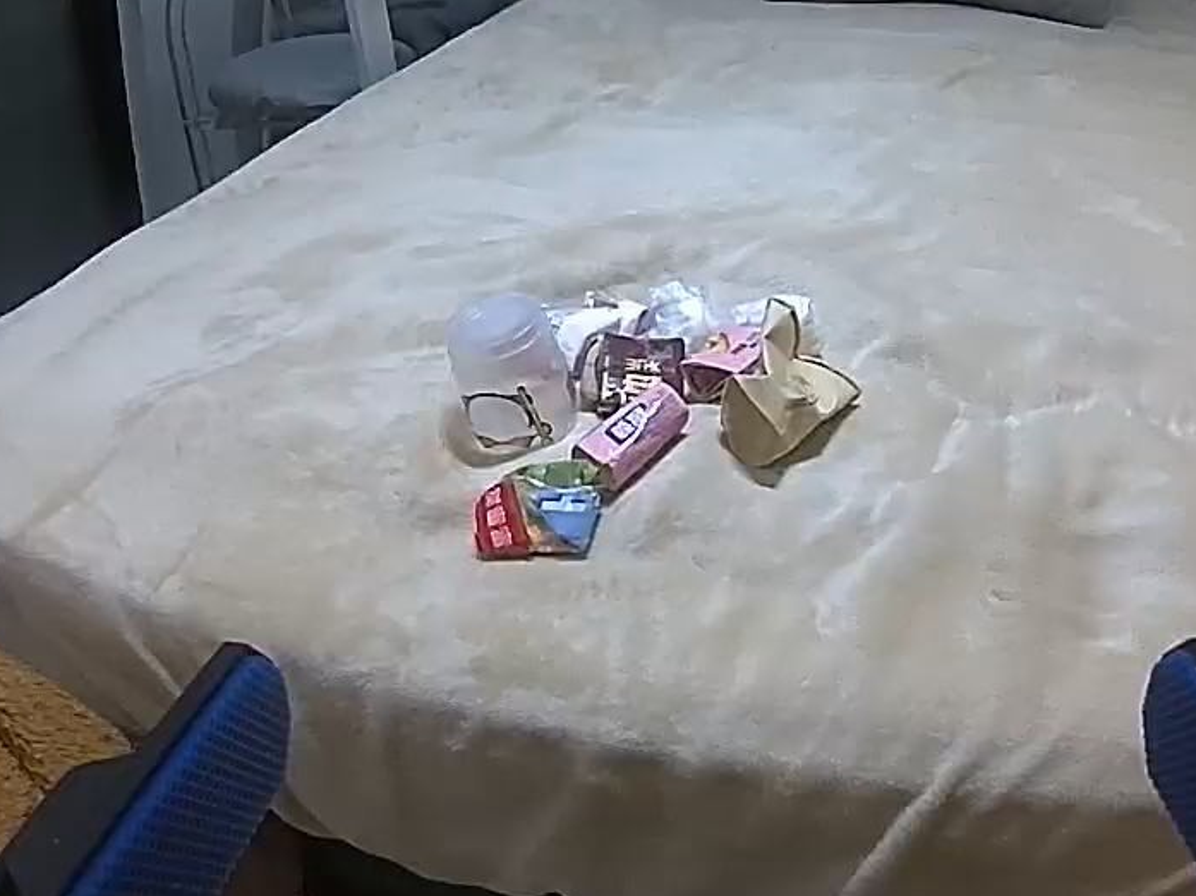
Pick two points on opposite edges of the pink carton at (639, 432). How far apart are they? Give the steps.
Actual size ~ 6.3 cm
Edges: (597, 467), (682, 397)
Size in the image = sqrt((682 - 597)**2 + (467 - 397)**2) = 110 px
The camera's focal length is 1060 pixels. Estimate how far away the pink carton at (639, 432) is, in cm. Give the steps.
Distance from the camera = focal length * actual size / size in the image = 1060 * 6.3 / 110 = 60.7 cm
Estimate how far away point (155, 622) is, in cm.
52.0
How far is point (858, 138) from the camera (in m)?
1.058
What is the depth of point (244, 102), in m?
1.706
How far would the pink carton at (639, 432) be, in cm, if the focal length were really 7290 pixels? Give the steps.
Distance from the camera = focal length * actual size / size in the image = 7290 * 6.3 / 110 = 417.5 cm
